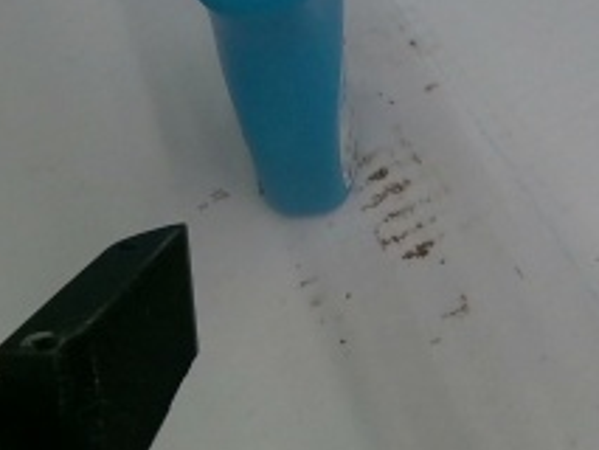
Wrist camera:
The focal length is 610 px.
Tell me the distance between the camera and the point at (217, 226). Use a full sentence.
The point at (217, 226) sits 306 mm from the camera.
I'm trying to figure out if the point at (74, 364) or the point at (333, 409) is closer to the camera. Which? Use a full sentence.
Weighing the point at (74, 364) against the point at (333, 409) for camera distance, the nearer is the point at (74, 364).
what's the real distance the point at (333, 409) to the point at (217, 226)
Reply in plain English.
Straight-line distance, the point at (333, 409) to the point at (217, 226): 105 mm.
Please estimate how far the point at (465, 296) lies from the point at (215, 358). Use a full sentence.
A straight line from the point at (465, 296) to the point at (215, 358) would be 116 mm long.
